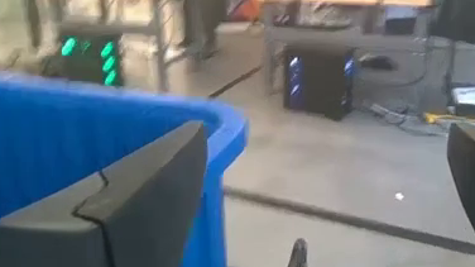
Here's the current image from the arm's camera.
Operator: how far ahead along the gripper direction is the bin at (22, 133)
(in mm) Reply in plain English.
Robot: The approach depth from the fingertips to the bin at (22, 133) is about 268 mm.
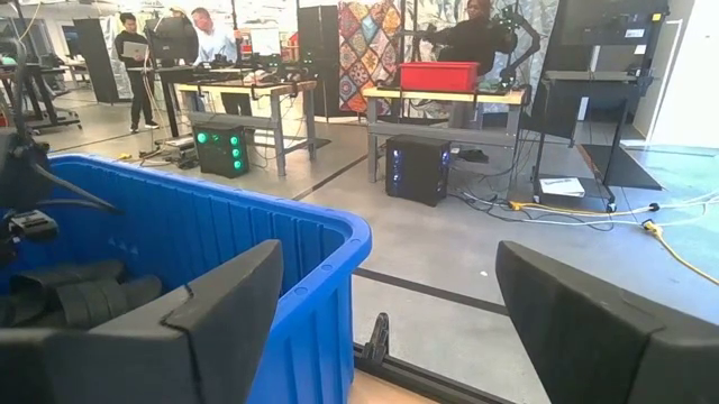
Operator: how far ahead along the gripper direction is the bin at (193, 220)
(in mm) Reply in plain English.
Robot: The approach depth from the fingertips to the bin at (193, 220) is about 319 mm.
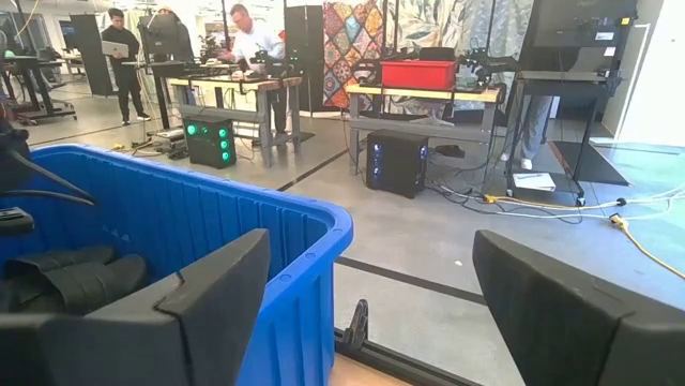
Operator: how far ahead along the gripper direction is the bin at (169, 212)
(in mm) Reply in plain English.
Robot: The approach depth from the fingertips to the bin at (169, 212) is about 332 mm.
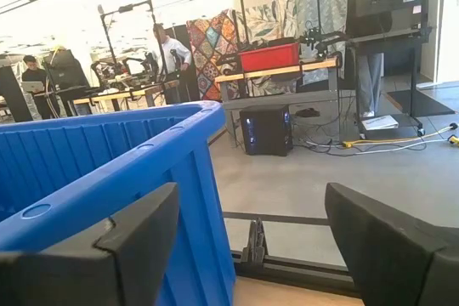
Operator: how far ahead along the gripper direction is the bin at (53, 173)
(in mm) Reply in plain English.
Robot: The approach depth from the fingertips to the bin at (53, 173) is about 225 mm.
